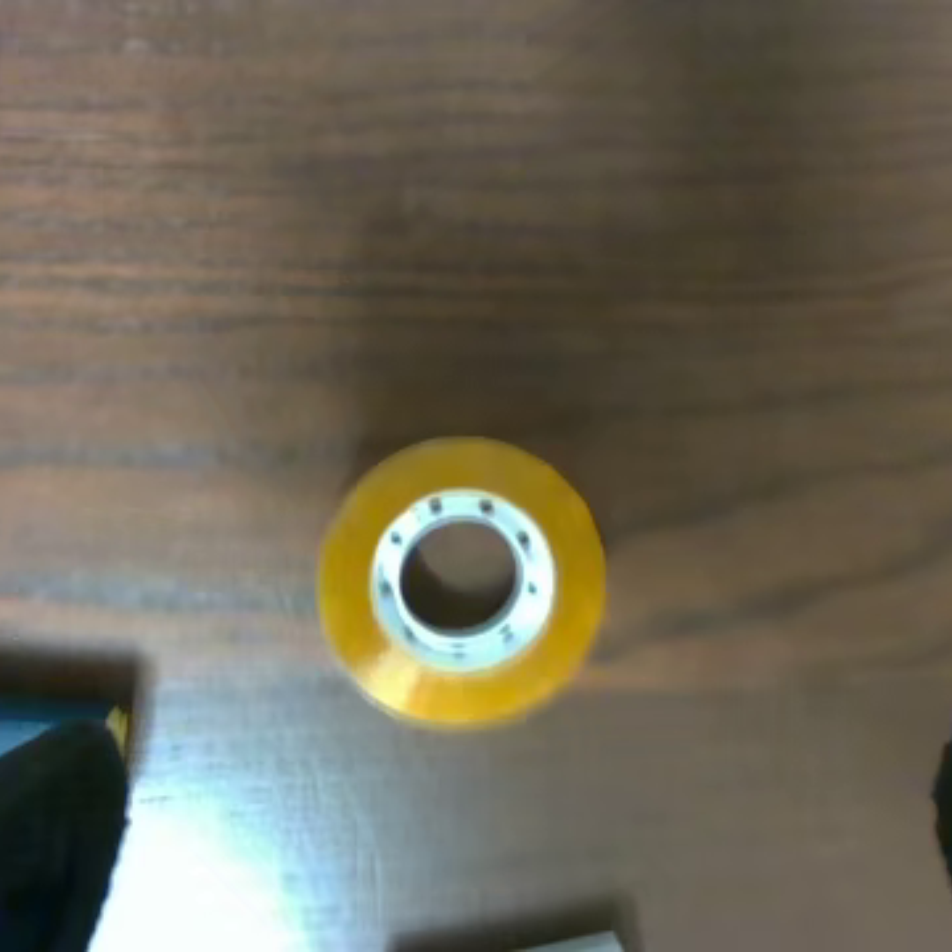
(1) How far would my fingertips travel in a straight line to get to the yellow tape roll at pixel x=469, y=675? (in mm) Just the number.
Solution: 70
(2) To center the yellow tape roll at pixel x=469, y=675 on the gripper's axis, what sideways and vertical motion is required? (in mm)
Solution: left: 10; down: 32
